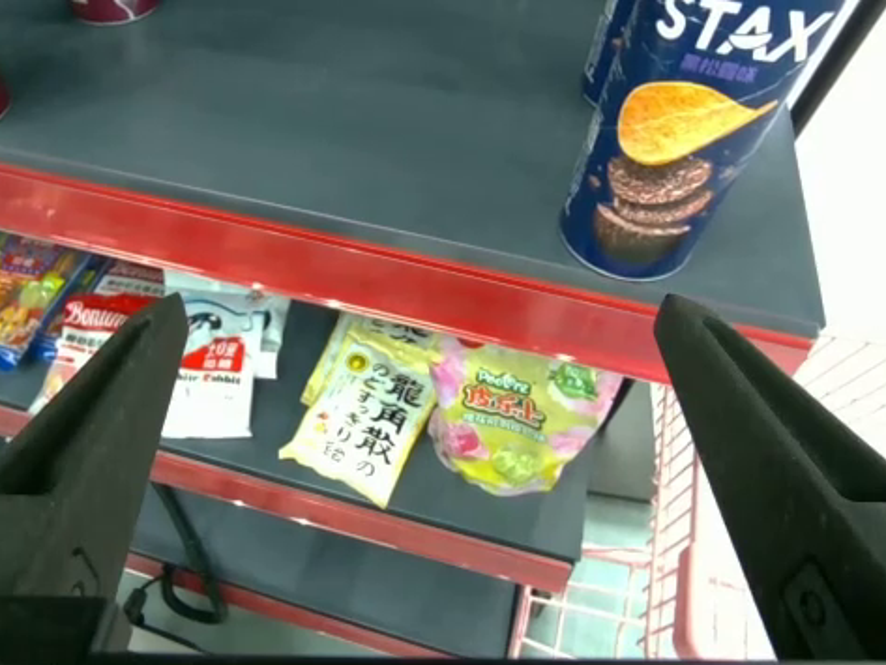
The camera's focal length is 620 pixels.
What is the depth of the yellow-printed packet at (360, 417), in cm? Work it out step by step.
True size ≈ 16.3 cm
Edges: (332, 477), (391, 354)
Size in the image = √((391 - 332)² + (477 - 354)²) = 136 px
Distance = focal length × true size / size in the image = 620 × 16.3 / 136 = 74.3 cm
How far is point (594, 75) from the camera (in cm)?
37.6
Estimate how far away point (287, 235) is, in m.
0.324
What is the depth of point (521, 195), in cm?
33.2
